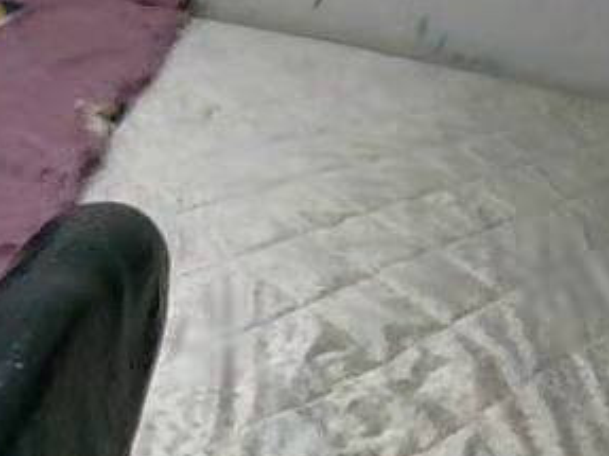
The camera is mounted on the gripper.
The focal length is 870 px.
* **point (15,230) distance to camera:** 0.801 metres.
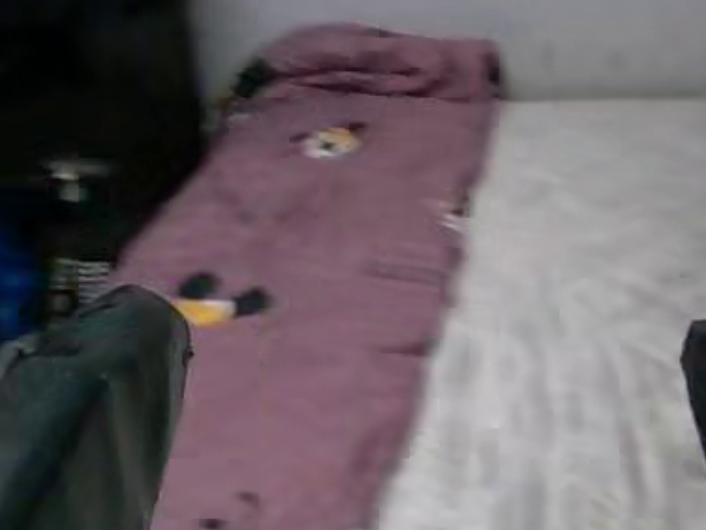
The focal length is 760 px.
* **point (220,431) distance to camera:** 0.689 metres.
